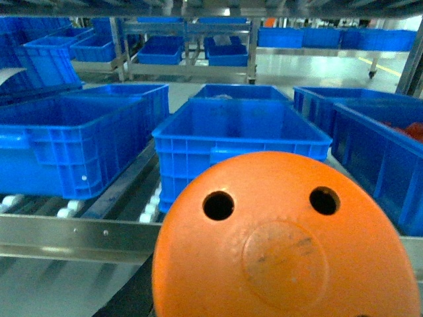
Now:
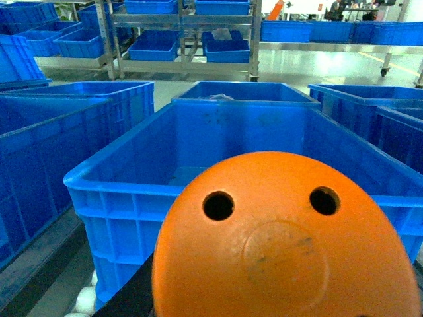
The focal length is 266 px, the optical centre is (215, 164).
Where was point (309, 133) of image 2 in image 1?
[285, 122]
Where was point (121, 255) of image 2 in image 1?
[177, 174]
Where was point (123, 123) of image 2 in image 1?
[149, 116]
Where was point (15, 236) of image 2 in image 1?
[103, 178]
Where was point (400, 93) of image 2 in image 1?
[365, 94]
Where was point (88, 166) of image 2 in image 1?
[159, 130]
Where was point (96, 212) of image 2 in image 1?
[167, 150]
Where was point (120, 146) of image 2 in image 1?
[169, 123]
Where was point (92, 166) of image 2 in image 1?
[161, 131]
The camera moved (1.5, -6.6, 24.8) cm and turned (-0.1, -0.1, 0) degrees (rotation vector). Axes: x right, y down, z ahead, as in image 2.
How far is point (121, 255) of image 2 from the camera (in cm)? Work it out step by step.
In image 1: (177, 174)
Lens distortion: small
Corrected for the turn = (177, 174) rotated by (0.1, 0.1, 0) degrees = (177, 174)
Shift in y = 174 - 255 = -81 px
Pixels from centre = 174 - 164 = 10 px
Depth = (focal length * move down - pixels from centre * move ahead) / shift = (266 * (-6.6) - 10 * 24.8) / (-81) = (-1755.6 - 248) / (-81) = -2003.6 / (-81) = 24.7 cm
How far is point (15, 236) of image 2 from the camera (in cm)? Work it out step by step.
In image 1: (103, 178)
Lens distortion: small
Corrected for the turn = (103, 178) rotated by (0.1, 0.1, 0) degrees = (104, 178)
Shift in x = 104 - 15 = 89 px
Pixels from centre = 104 - 215 = -111 px
Depth = (focal length * move right - pixels from centre * move ahead) / shift = (266 * 1.5 - (-111) * 24.8) / 89 = (399 - (-2752.8)) / 89 = 3151.8 / 89 = 35.4 cm
